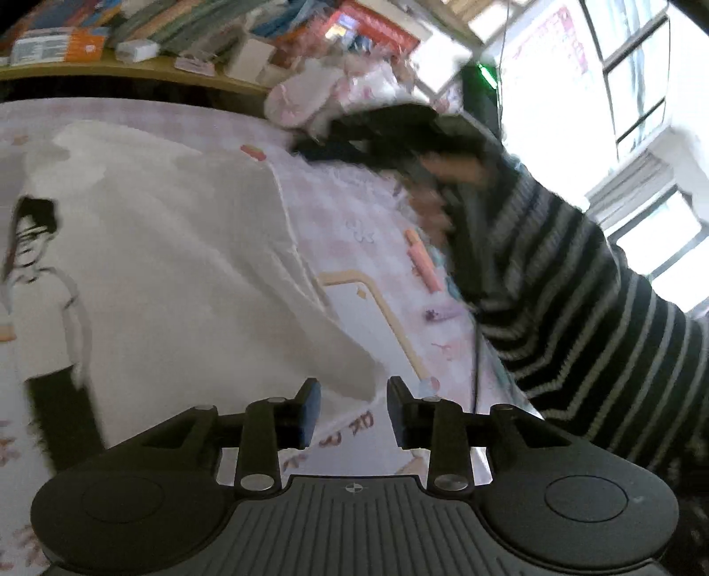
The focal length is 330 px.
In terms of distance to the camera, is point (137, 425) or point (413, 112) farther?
point (413, 112)

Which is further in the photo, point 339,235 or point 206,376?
point 339,235

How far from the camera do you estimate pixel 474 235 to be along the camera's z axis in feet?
0.674

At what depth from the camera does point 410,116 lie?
0.624ft

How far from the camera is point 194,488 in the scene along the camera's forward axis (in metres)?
0.054

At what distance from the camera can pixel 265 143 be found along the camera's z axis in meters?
0.401

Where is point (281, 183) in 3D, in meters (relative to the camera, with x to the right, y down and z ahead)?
(-0.089, -0.145, 0.370)

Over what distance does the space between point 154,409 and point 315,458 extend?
11.4 centimetres

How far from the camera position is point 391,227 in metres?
0.460

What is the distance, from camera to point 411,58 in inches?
20.84

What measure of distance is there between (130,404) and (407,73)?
67.3cm

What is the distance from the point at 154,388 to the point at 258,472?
153 mm

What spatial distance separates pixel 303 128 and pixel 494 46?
414 millimetres

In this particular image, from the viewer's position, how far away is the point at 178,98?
1.220 feet

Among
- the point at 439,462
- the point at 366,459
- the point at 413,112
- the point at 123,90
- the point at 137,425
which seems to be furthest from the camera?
the point at 123,90

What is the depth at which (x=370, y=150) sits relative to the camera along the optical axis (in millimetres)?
224

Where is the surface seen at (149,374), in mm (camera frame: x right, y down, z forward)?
(-130, 44, 176)

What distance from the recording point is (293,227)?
13.31 inches

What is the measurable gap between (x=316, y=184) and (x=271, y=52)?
237 mm

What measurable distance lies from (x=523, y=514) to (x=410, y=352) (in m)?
0.292

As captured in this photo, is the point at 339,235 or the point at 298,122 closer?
the point at 339,235

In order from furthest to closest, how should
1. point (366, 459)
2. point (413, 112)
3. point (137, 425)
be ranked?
point (366, 459) > point (413, 112) > point (137, 425)

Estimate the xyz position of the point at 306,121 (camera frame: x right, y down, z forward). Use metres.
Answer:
(-0.075, -0.280, 0.445)
